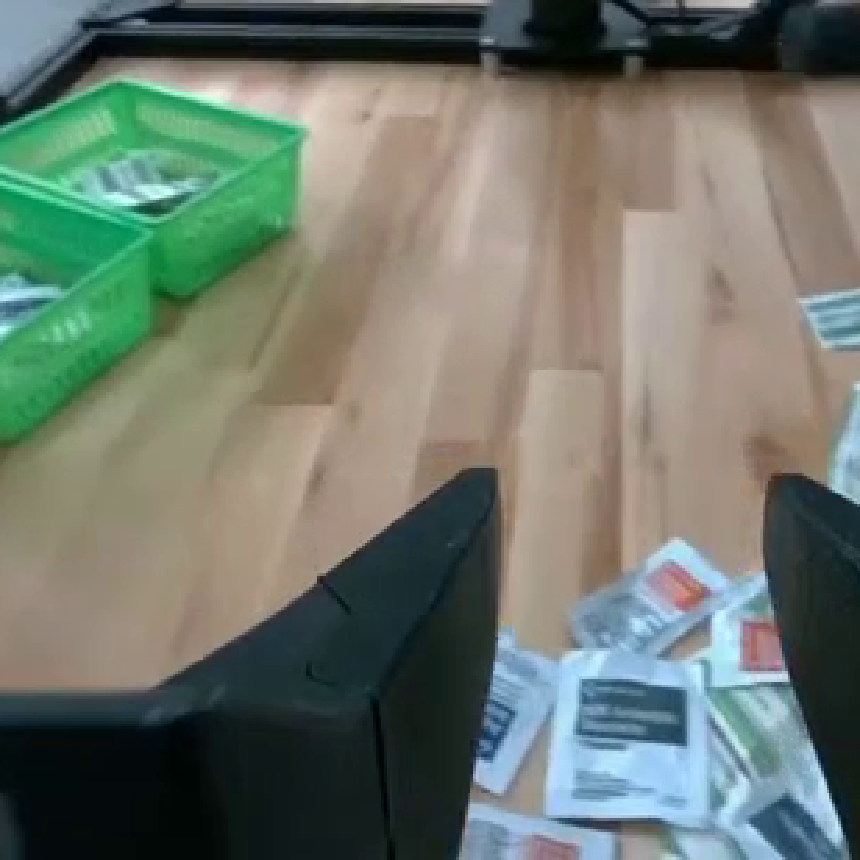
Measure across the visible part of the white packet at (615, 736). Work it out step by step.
Physical size ≈ 5.1 cm
Edges: (551, 732), (707, 742)
Size in the image = √((707 - 551)² + (742 - 732)²) = 156 px
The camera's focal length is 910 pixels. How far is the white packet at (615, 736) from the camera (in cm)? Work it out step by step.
Distance = focal length · physical size / size in the image = 910 · 5.1 / 156 = 29.8 cm
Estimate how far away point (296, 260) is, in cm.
50.6
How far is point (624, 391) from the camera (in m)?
0.426
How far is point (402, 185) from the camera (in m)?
0.567
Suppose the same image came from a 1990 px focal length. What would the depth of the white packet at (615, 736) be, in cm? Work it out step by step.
Distance = focal length · physical size / size in the image = 1990 · 5.1 / 156 = 65.1 cm
